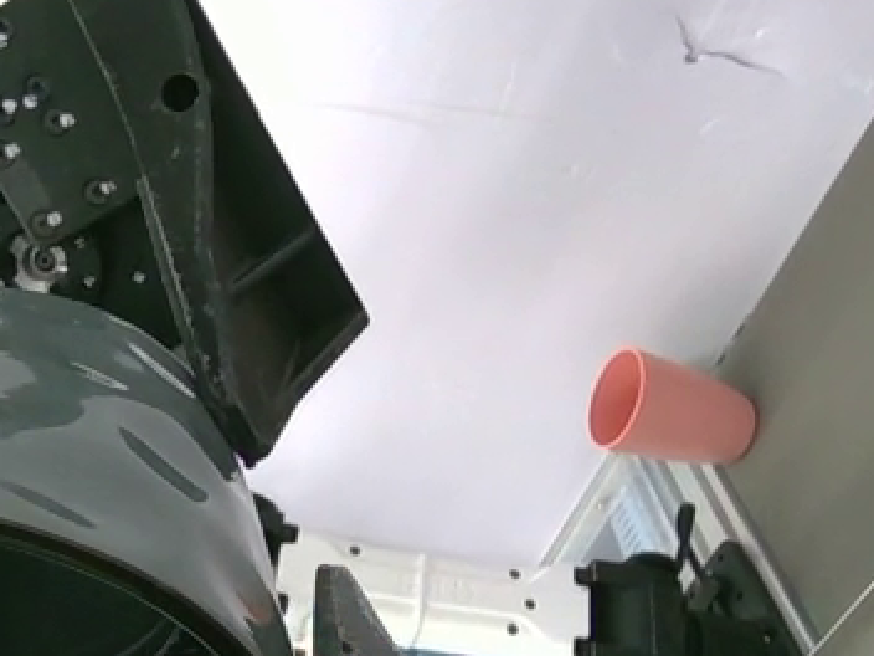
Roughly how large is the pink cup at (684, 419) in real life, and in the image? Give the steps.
Physical span: about 12.2 cm
Edge pixels: (593, 389), (751, 442)
Span in the image = sqrt((751 - 593)^2 + (442 - 389)^2) = 167 px
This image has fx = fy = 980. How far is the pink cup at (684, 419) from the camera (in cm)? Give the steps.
Depth = focal length * physical span / span in the image = 980 * 12.2 / 167 = 71.6 cm
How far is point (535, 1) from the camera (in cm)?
69.8
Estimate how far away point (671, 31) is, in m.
0.71
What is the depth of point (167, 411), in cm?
13.1
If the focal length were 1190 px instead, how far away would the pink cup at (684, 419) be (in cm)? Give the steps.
Depth = focal length * physical span / span in the image = 1190 * 12.2 / 167 = 86.9 cm
